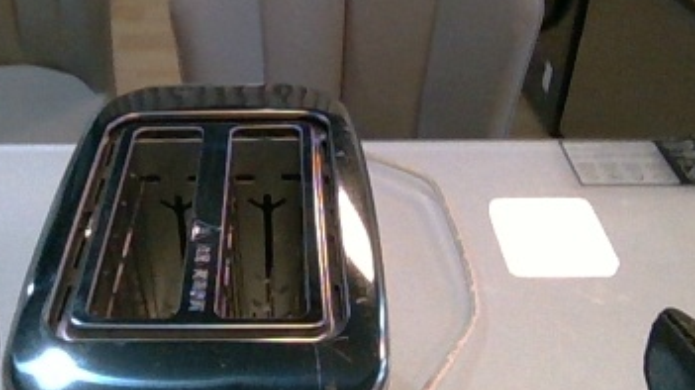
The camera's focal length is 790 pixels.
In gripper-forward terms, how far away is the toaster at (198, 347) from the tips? Approx. 5.6 in.
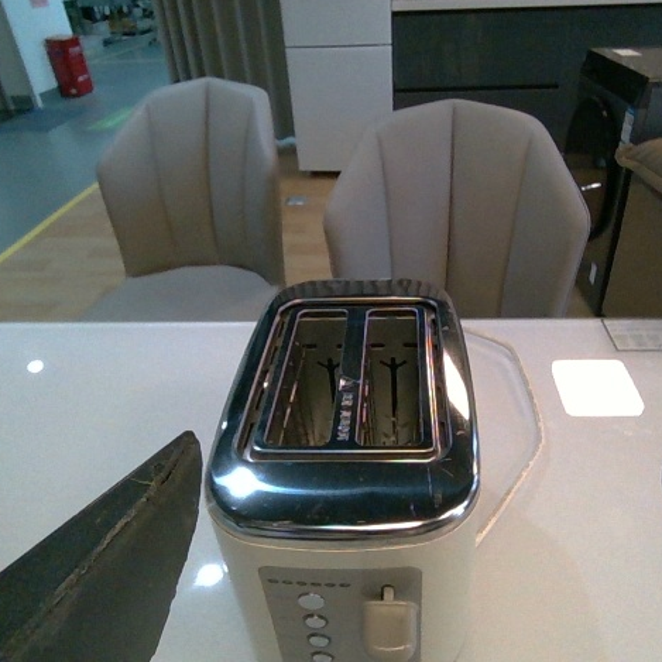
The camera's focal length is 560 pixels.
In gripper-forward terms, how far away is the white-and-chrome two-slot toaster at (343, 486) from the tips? Approx. 5.2 in.
